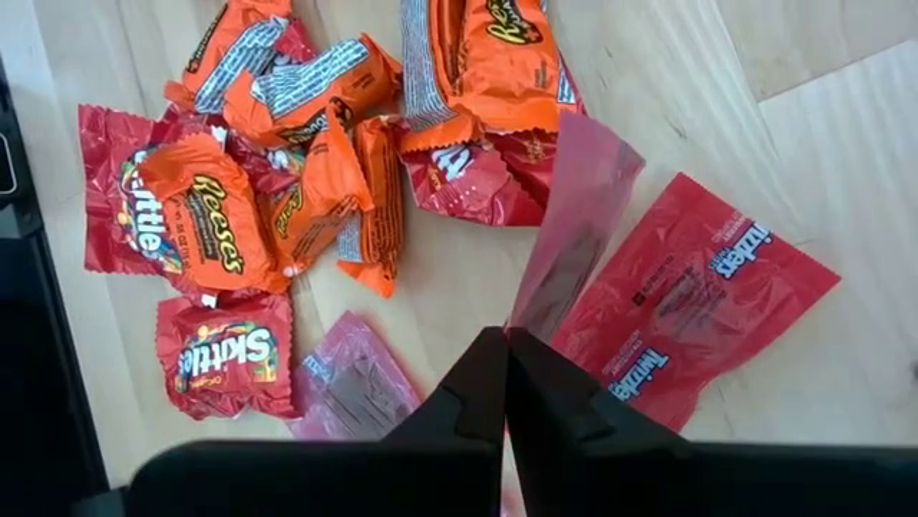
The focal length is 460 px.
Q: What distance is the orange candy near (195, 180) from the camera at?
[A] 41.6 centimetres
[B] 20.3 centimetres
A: [B] 20.3 centimetres
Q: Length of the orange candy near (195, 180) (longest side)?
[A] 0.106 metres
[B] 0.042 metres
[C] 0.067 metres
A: [C] 0.067 metres
